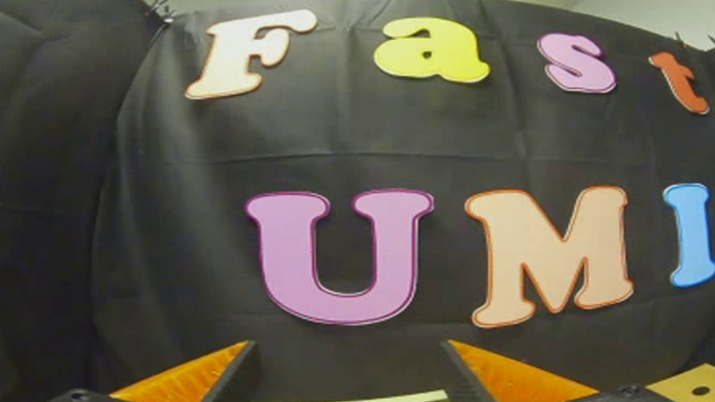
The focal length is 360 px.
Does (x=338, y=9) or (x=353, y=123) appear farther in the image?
(x=338, y=9)

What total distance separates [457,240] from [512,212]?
117mm

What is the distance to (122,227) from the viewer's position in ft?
2.055

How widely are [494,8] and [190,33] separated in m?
0.840

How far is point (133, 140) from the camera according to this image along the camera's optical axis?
0.679m

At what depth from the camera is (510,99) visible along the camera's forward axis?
2.142ft

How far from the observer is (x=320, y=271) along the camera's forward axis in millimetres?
598

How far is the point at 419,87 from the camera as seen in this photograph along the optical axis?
671 mm

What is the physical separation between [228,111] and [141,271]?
0.432 m

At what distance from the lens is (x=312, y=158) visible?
63.7 cm

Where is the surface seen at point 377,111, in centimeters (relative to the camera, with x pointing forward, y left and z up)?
(65.7, -3.9, 19.8)

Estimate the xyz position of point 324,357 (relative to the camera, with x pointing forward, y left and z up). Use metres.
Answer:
(0.586, 0.061, -0.330)

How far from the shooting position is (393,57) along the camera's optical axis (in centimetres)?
70.6

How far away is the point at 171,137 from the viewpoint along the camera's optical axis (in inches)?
26.92

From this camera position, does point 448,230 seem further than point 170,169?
No

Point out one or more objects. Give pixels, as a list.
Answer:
- table [712, 393]

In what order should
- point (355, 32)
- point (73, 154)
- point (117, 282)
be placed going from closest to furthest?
point (73, 154)
point (117, 282)
point (355, 32)

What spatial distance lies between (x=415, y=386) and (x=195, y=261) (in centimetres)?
50.8
